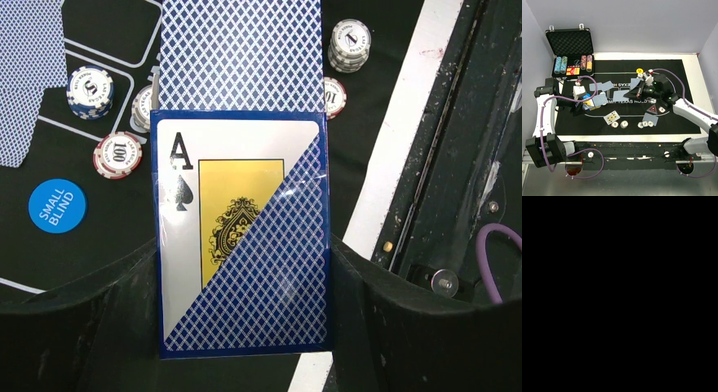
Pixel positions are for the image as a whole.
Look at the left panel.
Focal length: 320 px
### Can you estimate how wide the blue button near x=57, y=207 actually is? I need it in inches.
2.1 in

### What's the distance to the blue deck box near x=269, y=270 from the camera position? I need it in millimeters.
116 mm

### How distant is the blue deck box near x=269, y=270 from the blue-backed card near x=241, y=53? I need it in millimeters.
81 mm

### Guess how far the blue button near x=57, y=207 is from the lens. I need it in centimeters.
29.3 cm

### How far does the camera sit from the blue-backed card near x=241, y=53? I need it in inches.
4.7 in

